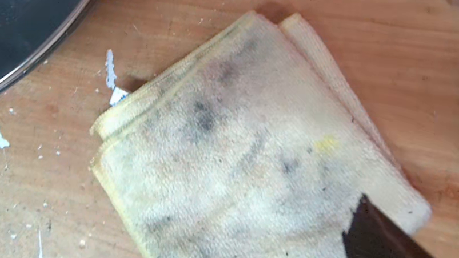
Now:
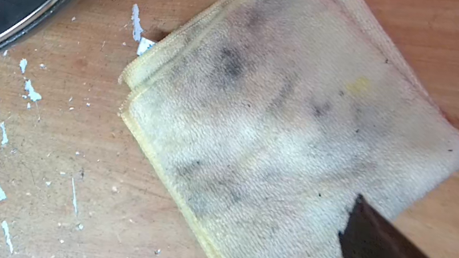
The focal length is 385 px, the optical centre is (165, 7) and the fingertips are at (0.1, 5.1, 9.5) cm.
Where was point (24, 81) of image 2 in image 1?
out of view
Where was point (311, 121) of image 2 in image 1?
[280, 177]
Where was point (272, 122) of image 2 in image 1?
[242, 178]
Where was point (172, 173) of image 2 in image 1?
[142, 230]
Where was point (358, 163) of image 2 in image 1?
[324, 221]
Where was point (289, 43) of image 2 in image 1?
[261, 98]
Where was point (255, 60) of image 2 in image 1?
[227, 114]
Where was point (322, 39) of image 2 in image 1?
[292, 96]
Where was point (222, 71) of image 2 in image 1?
[194, 125]
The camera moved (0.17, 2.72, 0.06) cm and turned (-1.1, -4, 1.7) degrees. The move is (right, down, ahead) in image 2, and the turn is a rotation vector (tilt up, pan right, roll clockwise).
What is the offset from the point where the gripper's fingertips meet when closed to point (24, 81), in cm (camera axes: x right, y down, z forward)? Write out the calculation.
In image 1: out of view, so can't triangulate
Estimated depth ≈ 28.7 cm
Right of the camera ≈ -10.5 cm
Down from the camera ≈ 5.2 cm
From the fingertips = (right, down, depth) − fingertips = (-10.5, 5.2, 28.7) − (0.1, 5.1, 9.5) = (-10.6, 0.1, 19.2) cm
Would the fingertips close on that exact spot? no
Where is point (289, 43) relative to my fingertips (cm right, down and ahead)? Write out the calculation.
In image 1: (261, 98)
Lens distortion: small, but non-square pixels can throw off triangulation
Estimated depth ≈ 25.1 cm
Right of the camera = (x − centre x) × depth / focal length = (289 − 165) × 25.1 / 385 = 8.1 cm
Down from the camera = (y − centre y) × depth / focal length = (43 − 7) × 25.1 / 385 = 2.3 cm
From the fingertips = (right, down, depth) − fingertips = (8.1, 2.3, 25.1) − (0.1, 5.1, 9.5) = (8.0, -2.8, 15.6) cm
Would the fingertips close on that exact spot? no
